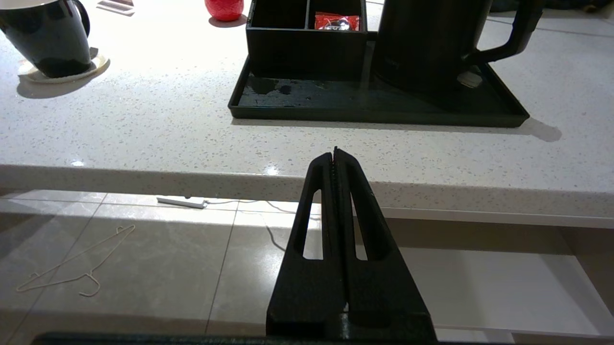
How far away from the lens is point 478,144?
326mm

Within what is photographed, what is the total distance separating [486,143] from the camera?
0.33 metres

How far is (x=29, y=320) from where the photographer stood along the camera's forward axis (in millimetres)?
959

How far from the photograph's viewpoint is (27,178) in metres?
0.32

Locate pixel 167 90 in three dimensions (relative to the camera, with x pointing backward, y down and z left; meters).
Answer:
(-0.396, -0.107, 0.179)

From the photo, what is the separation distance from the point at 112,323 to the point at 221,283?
1.105 feet

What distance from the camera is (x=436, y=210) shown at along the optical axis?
1.033ft

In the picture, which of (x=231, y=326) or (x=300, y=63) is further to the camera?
(x=231, y=326)

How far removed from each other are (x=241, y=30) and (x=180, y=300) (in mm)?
870

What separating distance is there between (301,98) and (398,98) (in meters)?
0.12

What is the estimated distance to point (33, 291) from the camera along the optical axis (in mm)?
1017

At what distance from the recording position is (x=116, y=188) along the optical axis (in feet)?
1.05

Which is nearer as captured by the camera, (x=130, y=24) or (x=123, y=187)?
(x=123, y=187)

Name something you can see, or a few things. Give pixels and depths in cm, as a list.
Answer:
- tray (373, 114): 35.0 cm

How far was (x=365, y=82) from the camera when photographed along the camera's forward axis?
16.55 inches

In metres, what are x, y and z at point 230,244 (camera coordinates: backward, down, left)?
(-1.140, 0.265, 0.279)

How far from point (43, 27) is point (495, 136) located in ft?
1.83
